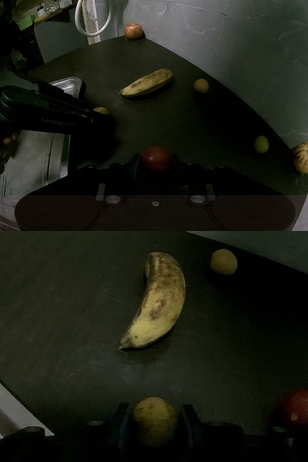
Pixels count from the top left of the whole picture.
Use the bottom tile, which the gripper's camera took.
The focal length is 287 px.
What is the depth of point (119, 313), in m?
0.225
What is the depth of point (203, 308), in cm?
24.5
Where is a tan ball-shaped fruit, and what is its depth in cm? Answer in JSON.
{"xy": [224, 261], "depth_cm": 26.1}
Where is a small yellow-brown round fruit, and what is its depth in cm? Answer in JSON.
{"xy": [154, 413], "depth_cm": 14.5}
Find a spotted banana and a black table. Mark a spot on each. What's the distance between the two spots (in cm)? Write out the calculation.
Spotted banana: at (157, 302), depth ≈ 19.7 cm
Black table: at (17, 290), depth ≈ 22.3 cm
Difference in the image plane ≈ 12.2 cm
Depth difference = 22.3 − 19.7 = 2.6 cm
Total distance = √(difference in the image plane² + depth difference²) = √(12.2² + 2.6²) = 12.5 cm
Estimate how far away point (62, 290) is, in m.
0.231
